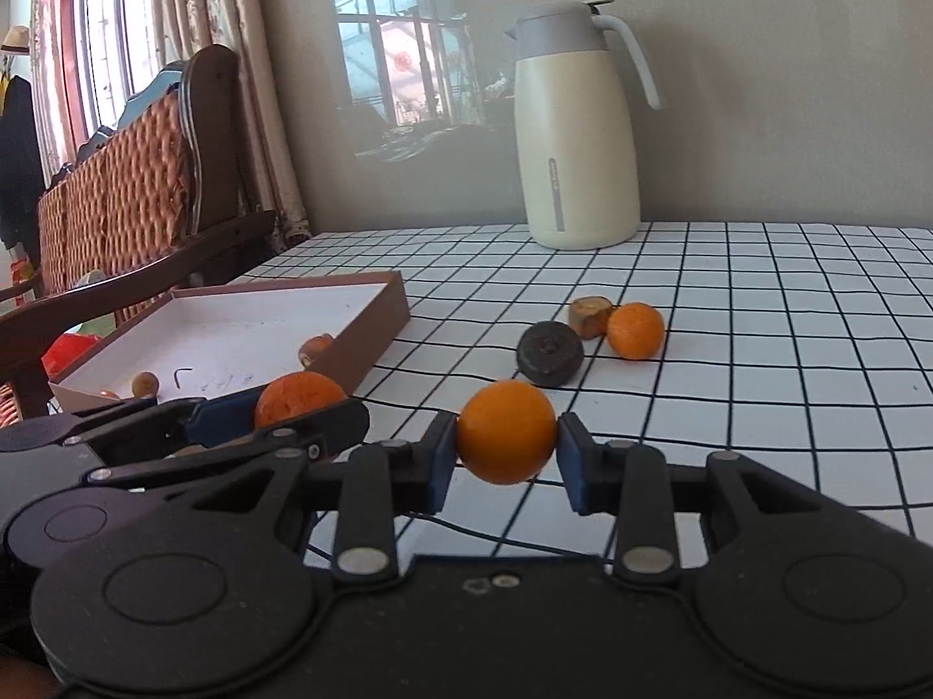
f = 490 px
### Which has less clearance from the photo's bottom edge, the black grid or the jug?
A. the black grid
B. the jug
A

### To widen the gap between the black grid and the dark round fruit seen at (549,353) by nudging only the dark round fruit seen at (549,353), which side of the dark round fruit seen at (549,353) do you touch, left or right, in the camera's view?
A. right
B. left
A

### If the small orange mandarin seen at (297,393) and the smaller orange seen at (636,329) were towed in a line straight toward the camera, would the smaller orange seen at (636,329) be in front?
A. yes
B. no
B

### Which of the jug or the small orange mandarin seen at (297,393) could the wrist camera touch with a shorter straight move?
A. the small orange mandarin
B. the jug
A

### If you nudge a selection box from the dark round fruit seen at (549,353) to the black grid on this image using arrow keys, do you press left or right?
A. left
B. right
B

### Starting from the centre of the picture, which direction leads away from the small orange mandarin seen at (297,393), left or right?
A. left
B. right
B

